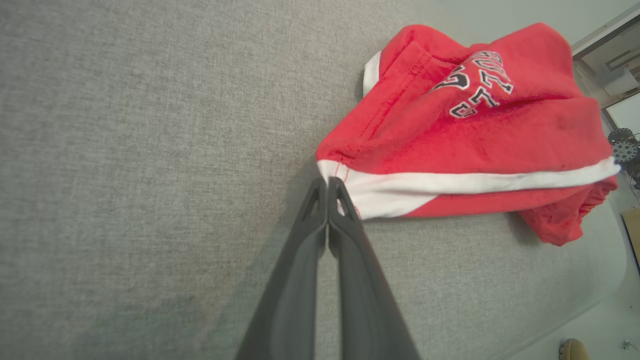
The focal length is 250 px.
whats closer to the camera the surface at x=229, y=295 or the surface at x=506, y=70
Return JSON.

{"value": "surface at x=229, y=295"}

Can you tell how far the garment at x=450, y=135 is from the camera in millimeters? A rough figure will do. Return JSON.

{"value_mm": 140}

Of the surface at x=245, y=30 and the surface at x=562, y=238, which lies nearer to the camera? Return JSON.

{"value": "surface at x=245, y=30"}

distance the garment at x=450, y=135 and the surface at x=282, y=73
Report lengths in millimeters. A rough figure will do. Return JSON.

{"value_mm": 107}

how far between the surface at x=229, y=295 and the surface at x=197, y=55
Report lengths in millimeters. A rough figure will do. Return JSON.

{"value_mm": 124}

